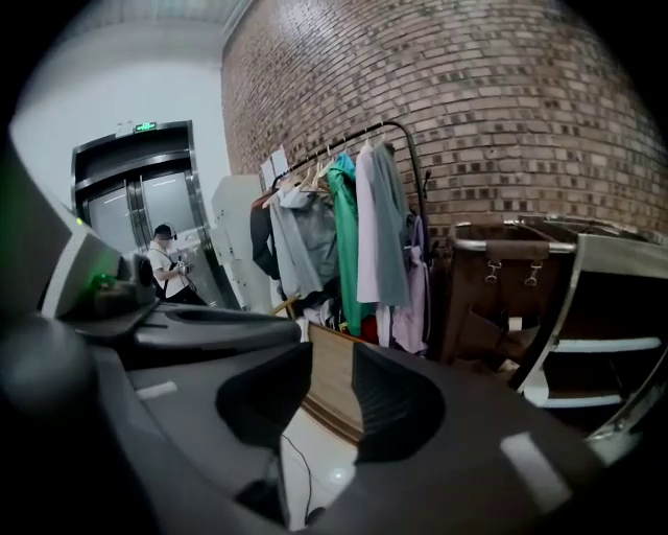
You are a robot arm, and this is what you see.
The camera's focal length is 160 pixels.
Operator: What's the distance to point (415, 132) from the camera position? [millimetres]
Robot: About 593 mm from the camera.
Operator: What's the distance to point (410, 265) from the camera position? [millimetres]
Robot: About 554 mm from the camera.
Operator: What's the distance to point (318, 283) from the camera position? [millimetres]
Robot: About 991 mm from the camera.
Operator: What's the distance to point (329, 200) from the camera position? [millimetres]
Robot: About 1032 mm from the camera.
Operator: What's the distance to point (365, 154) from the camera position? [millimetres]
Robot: About 430 mm from the camera.
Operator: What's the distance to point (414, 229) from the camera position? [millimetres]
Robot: About 587 mm from the camera.
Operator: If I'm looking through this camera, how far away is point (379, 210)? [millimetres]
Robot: Approximately 442 mm.
